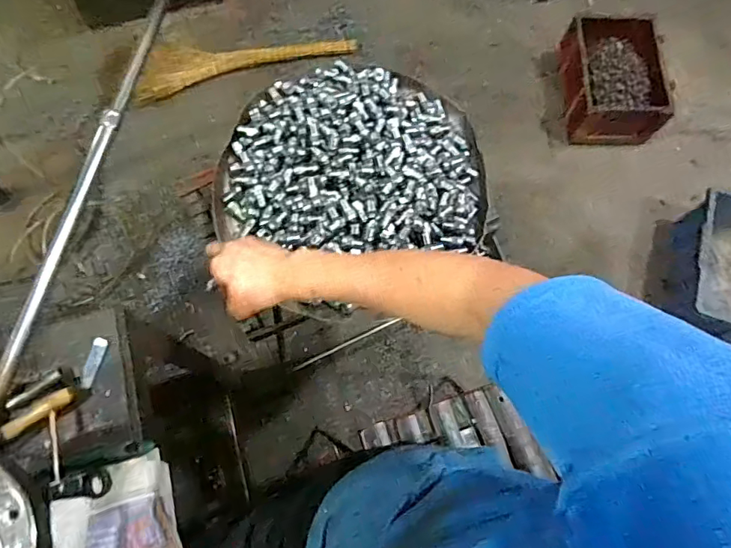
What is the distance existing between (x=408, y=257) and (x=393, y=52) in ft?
4.776

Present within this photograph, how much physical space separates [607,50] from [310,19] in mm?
938

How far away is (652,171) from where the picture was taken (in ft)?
4.874

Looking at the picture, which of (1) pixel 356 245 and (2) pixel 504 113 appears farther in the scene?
(2) pixel 504 113

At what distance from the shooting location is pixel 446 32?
1.687 metres

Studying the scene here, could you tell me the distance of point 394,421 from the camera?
695mm

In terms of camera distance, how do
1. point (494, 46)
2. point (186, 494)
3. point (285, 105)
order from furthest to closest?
point (494, 46) > point (186, 494) > point (285, 105)

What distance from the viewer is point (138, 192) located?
1.483m

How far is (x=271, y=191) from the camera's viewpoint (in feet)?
2.256

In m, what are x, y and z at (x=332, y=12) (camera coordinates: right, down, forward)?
(-0.109, -0.876, 1.654)

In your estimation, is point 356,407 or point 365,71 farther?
point 356,407

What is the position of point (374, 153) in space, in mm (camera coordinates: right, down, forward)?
(13, -172, 708)

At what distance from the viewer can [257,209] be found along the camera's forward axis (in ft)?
2.267

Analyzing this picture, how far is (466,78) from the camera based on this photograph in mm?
1620

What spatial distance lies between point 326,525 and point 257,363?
813mm

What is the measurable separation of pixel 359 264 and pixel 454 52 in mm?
1429

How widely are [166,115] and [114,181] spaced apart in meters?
0.261

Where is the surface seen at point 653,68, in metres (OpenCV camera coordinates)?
(0.853, -0.609, 1.464)

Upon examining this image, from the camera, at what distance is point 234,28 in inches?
64.61

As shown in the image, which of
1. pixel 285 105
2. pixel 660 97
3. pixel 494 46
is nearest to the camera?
pixel 285 105

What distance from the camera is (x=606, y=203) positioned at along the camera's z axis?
1.472 m

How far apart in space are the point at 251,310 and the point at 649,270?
1.296 m

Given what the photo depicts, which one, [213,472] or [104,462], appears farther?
[213,472]
